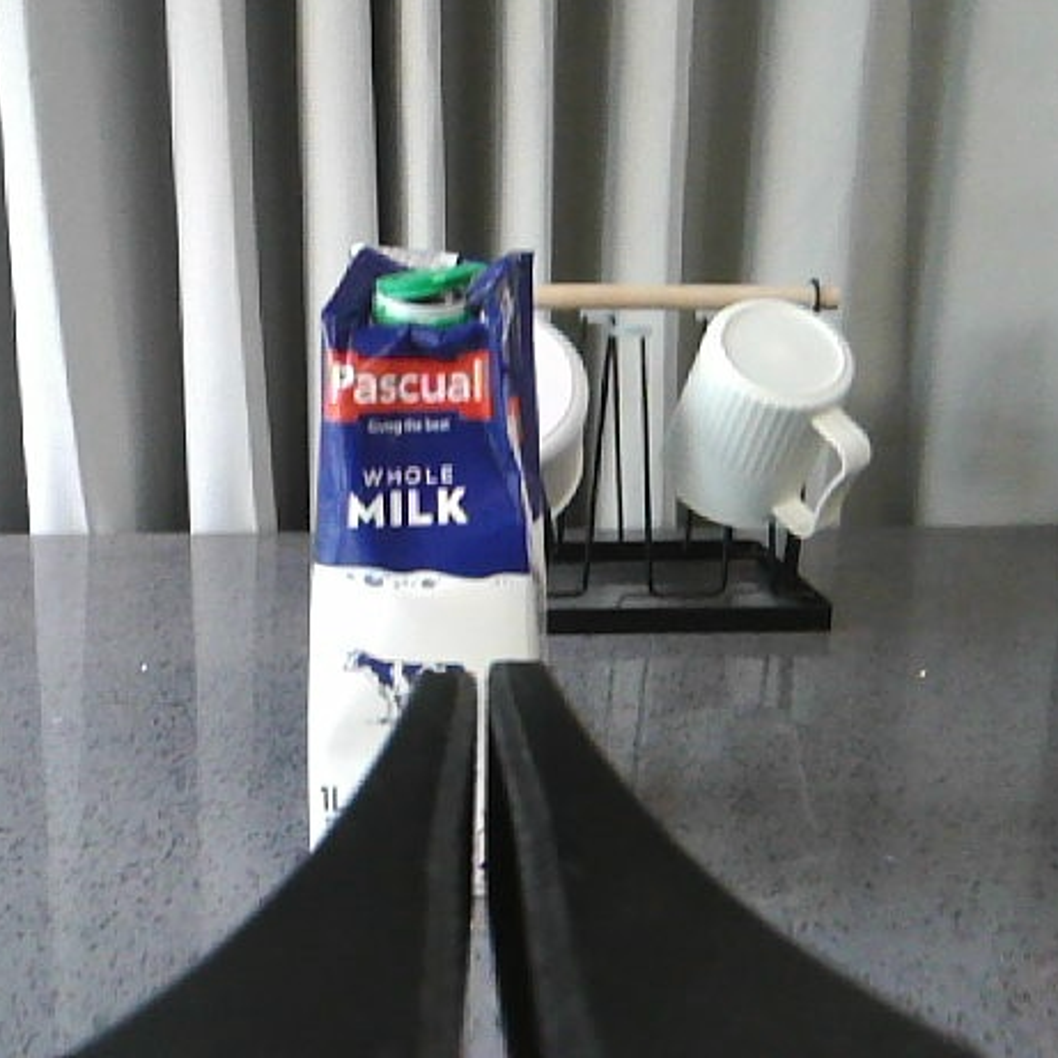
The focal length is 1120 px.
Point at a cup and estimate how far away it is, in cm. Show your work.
Pixel: (760, 416)
Edges: (736, 527), (817, 317)
Size in the image = √((817 − 736)² + (527 − 317)²) = 225 px
True size ≈ 12.0 cm
Distance = focal length × true size ÷ size in the image = 1120 × 12.0 ÷ 225 = 59.7 cm
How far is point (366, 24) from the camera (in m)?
0.721
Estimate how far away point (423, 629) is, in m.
0.343
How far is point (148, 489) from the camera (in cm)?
80.1
